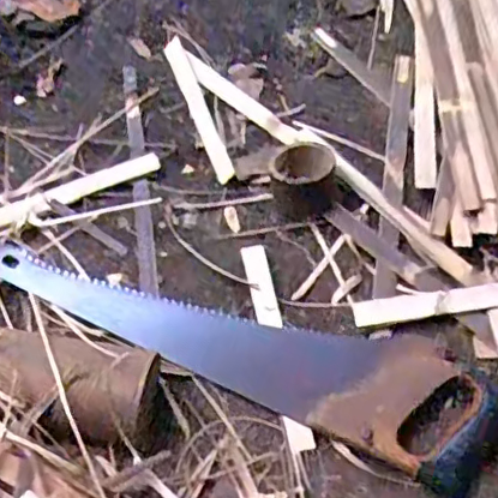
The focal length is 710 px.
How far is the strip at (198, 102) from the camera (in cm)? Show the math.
Endpoints: (170, 41), (228, 181)
Real size ≈ 17.5 cm
Size in the image = sqrt((228 - 170)^2 + (181 - 41)^2) = 152 px
Distance from the camera = focal length * real size / size in the image = 710 * 17.5 / 152 = 81.7 cm
